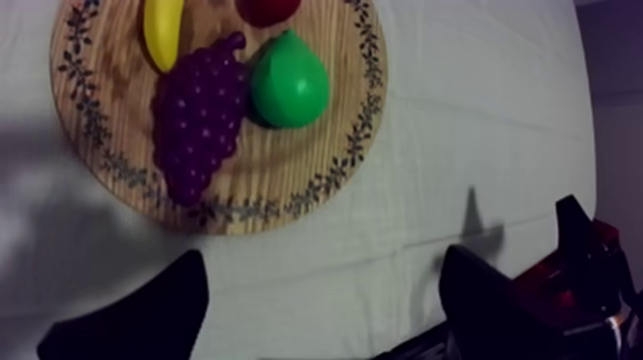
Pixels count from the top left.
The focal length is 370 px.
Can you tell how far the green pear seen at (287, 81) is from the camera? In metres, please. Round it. 0.28m
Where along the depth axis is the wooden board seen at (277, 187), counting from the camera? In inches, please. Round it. 13in
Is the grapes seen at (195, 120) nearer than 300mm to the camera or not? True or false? true
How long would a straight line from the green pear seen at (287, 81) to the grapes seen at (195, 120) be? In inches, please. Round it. 3in
